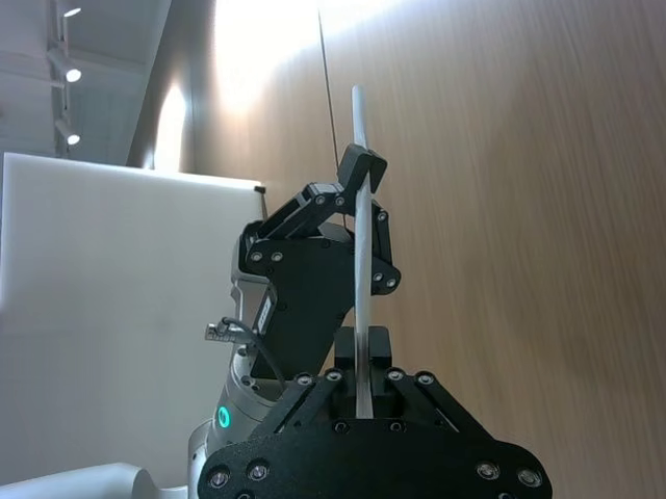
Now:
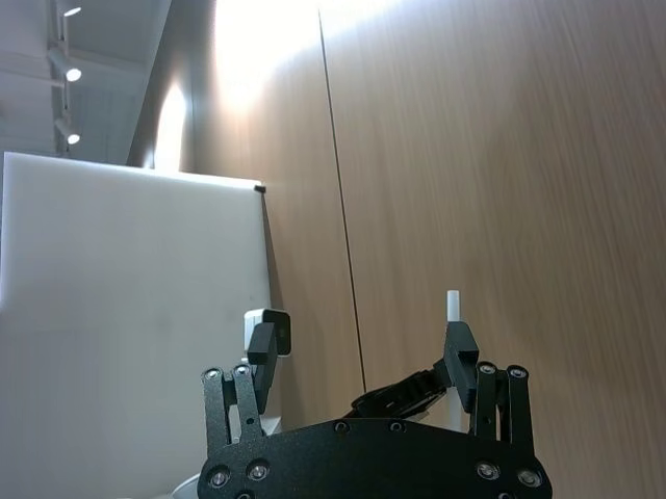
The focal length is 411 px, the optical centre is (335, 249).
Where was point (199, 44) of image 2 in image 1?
[199, 44]
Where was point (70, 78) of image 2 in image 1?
[70, 79]
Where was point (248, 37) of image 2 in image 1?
[247, 38]
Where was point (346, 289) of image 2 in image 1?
hidden
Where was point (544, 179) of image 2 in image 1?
[543, 178]
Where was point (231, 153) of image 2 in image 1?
[231, 153]
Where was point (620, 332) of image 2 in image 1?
[619, 331]
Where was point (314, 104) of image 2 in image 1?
[314, 104]
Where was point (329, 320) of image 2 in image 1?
hidden
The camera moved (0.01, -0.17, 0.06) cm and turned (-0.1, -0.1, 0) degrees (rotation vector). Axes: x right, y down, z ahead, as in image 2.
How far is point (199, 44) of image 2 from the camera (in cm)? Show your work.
Same point in image 1: (199, 44)
Lens distortion: small
Without the rotation = (199, 44) rotated by (0.1, 0.1, 0) degrees = (200, 43)
Disparity in x = 200 - 199 = 1 px, too small to triangulate
Depth ~ 179.9 cm
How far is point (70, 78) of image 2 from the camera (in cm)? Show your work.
Same point in image 1: (70, 79)
Lens distortion: small
Without the rotation = (70, 79) rotated by (0.1, 0.1, 0) degrees = (71, 78)
Disparity in x = 71 - 70 = 1 px, too small to triangulate
Depth ~ 401.8 cm
